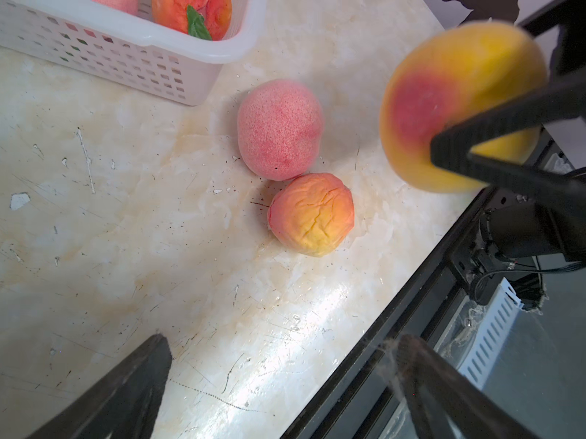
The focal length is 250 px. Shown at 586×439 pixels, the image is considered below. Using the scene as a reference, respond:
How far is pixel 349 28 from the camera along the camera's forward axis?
0.374 metres

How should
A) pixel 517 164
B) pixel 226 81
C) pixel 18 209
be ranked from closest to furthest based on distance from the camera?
pixel 517 164 < pixel 18 209 < pixel 226 81

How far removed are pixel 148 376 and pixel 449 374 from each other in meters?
0.095

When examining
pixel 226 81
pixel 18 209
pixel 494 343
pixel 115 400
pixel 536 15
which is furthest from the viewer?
pixel 494 343

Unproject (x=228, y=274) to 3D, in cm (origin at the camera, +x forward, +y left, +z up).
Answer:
(21.9, 5.8, -4.6)

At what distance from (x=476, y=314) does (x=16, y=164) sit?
475 mm

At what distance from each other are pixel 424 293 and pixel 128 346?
0.975 feet

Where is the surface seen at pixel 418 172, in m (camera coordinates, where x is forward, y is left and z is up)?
(0.135, -0.067, 0.024)

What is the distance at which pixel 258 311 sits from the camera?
0.221 m

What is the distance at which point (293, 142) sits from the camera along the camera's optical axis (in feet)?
0.641

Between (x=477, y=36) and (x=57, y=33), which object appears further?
(x=57, y=33)

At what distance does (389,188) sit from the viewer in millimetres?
321

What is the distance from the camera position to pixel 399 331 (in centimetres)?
27.0

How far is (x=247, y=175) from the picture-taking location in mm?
248

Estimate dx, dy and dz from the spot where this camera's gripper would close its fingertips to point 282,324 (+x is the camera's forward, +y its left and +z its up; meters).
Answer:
(0.130, 0.004, -0.042)

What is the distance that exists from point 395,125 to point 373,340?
204 millimetres

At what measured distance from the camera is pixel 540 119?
0.290 feet

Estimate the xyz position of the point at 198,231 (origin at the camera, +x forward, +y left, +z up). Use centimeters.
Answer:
(21.7, 8.5, -1.0)

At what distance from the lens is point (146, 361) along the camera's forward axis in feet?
0.260

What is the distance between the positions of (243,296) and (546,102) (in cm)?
21.1

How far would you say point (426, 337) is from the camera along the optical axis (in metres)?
0.281

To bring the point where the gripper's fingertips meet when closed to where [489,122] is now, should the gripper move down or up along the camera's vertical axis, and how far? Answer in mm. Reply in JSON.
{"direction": "up", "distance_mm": 82}

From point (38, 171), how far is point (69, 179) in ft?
0.069

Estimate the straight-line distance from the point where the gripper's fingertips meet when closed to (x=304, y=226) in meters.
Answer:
0.106

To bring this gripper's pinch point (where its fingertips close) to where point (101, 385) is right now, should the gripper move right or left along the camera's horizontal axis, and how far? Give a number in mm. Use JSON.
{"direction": "left", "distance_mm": 47}

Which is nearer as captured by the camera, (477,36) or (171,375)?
(477,36)

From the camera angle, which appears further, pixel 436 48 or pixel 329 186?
pixel 329 186
